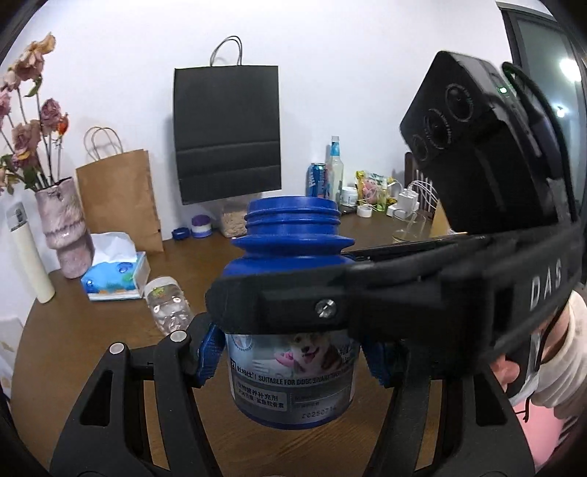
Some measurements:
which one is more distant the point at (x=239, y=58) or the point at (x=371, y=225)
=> My answer is the point at (x=371, y=225).
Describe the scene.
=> A black robotic gripper holds a container with a blue top and a printed label above a brown table. Behind it are paper bags, a tissue box, a clear bottle on its side and a vase of dried-looking flowers. More bottles, cans and small items sit toward the back, against a white wall.
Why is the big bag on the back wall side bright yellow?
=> It isn't yellow; it's black.
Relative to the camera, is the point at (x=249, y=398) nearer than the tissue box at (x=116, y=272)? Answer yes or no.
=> Yes.
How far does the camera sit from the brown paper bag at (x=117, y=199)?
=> Roughly 16.4 inches from the viewpoint.
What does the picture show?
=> A black gripper holding a blue-topped container over a brown table with assorted household items on it.
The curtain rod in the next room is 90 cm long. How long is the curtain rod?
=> 90 cm
